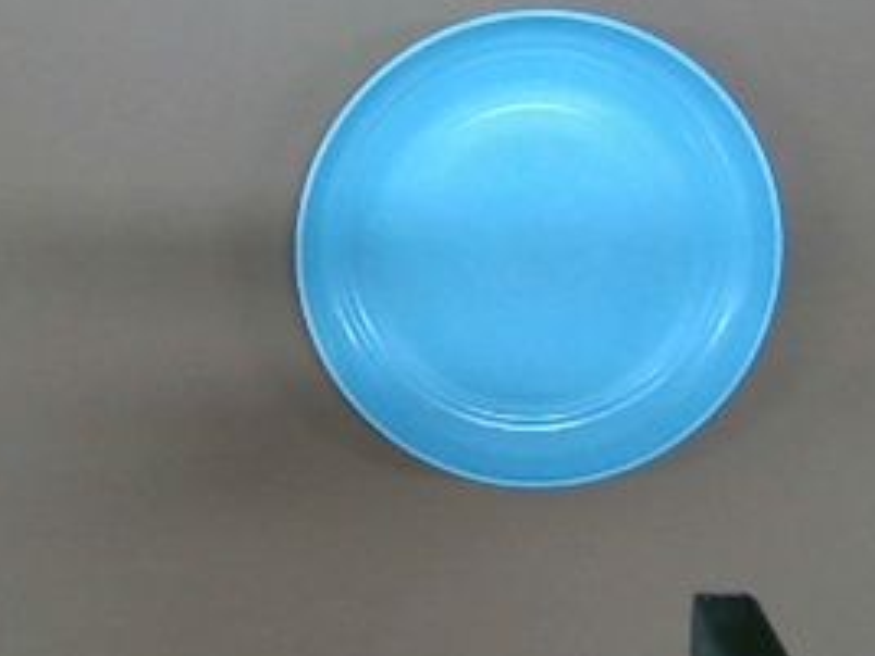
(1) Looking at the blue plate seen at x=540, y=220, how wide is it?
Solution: About 19.7cm across.
